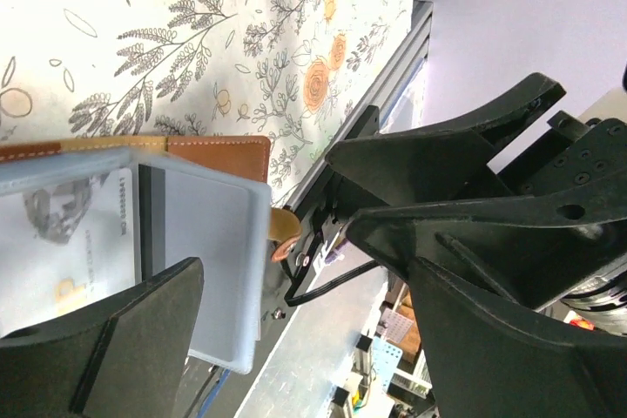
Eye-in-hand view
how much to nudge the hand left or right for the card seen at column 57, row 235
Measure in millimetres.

My estimate is 85 millimetres left.

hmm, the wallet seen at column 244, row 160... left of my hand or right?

Should be left.

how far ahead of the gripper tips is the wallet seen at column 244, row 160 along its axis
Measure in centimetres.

7.6 centimetres ahead.

